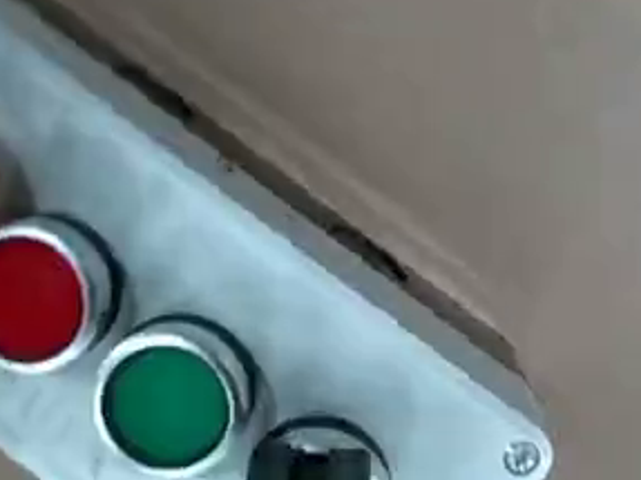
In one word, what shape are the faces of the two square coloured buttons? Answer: Round
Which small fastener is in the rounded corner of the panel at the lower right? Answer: A screw
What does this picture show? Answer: A close-up of a silver-grey control panel with a red button, a green button and a partly visible black control, against a plain brownish surface.
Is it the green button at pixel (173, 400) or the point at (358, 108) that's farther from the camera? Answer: The point at (358, 108)
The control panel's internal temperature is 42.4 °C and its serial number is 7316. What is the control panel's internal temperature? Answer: 42.4 °C
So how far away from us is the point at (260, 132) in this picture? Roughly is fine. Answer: 23 centimeters
